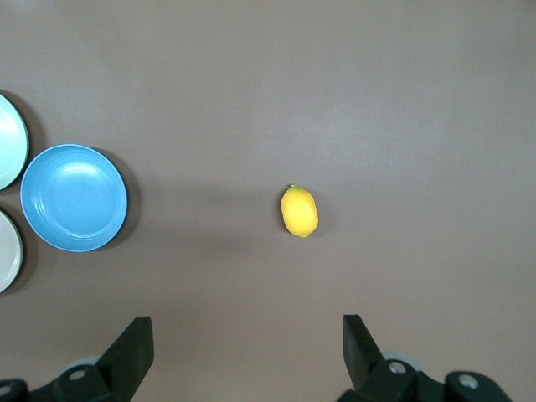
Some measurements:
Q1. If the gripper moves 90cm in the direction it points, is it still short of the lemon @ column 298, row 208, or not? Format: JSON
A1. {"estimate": false}

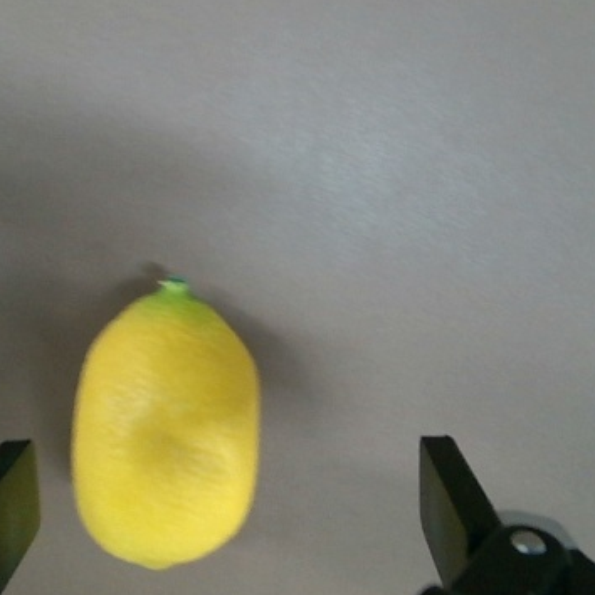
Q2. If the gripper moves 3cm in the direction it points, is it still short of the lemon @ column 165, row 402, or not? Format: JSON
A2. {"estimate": false}

